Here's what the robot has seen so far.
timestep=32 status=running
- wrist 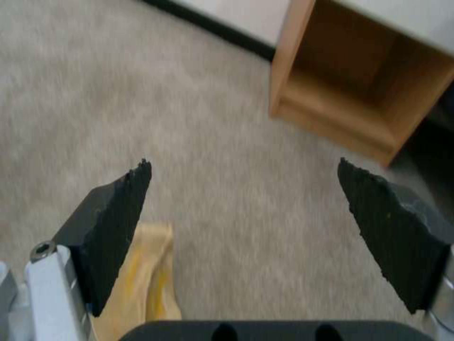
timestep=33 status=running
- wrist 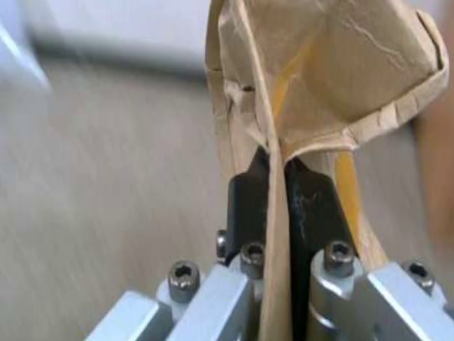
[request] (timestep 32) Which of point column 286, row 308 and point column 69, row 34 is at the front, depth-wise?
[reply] point column 286, row 308
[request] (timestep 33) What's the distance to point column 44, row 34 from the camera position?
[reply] approximately 42.9 inches
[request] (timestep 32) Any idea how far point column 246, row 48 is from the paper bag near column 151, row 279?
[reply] approximately 31.6 inches
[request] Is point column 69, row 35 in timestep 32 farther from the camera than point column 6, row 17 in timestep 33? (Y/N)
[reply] N
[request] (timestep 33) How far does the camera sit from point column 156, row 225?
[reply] approximately 24.1 inches
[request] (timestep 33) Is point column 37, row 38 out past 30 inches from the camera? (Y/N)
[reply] Y
